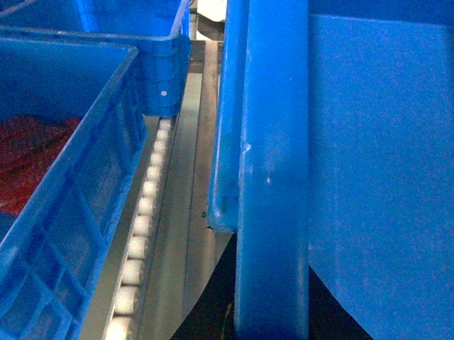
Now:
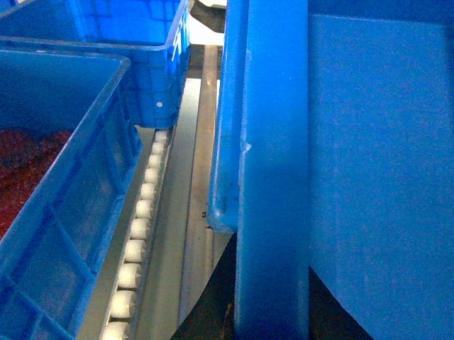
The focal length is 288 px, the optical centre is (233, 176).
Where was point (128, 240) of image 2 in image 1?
[136, 216]
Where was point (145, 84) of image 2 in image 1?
[151, 73]
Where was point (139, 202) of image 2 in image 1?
[145, 182]
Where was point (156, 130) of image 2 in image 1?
[160, 119]
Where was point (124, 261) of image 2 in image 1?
[133, 235]
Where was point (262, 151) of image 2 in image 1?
moved
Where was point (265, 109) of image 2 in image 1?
moved
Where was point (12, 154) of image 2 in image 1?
[26, 137]
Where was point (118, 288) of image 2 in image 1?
[128, 258]
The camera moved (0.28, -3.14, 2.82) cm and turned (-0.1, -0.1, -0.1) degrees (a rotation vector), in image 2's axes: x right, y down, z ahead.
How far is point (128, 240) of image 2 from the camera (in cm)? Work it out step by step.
In image 1: (136, 216)
Lens distortion: small
With the camera's turn undone = (136, 216) rotated by (0.1, 0.1, 0.1) degrees = (137, 215)
Shift in y = 215 - 240 = -25 px
Pixels from centre = 215 - 176 = 39 px
Depth = (focal length * move down - pixels from centre * move ahead) / shift = (288 * (-3.14) - 39 * 2.82) / (-25) = (-904.32 - 109.98) / (-25) = -1014.3 / (-25) = 40.6 cm
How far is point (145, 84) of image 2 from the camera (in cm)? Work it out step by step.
In image 1: (151, 73)
Lens distortion: small
With the camera's turn undone = (151, 73) rotated by (0.1, 0.1, 0.1) degrees = (152, 72)
Shift in y = 72 - 84 = -12 px
Pixels from centre = 72 - 176 = -104 px
Depth = (focal length * move down - pixels from centre * move ahead) / shift = (288 * (-3.14) - (-104) * 2.82) / (-12) = (-904.32 - (-293.28)) / (-12) = -611.04 / (-12) = 50.9 cm
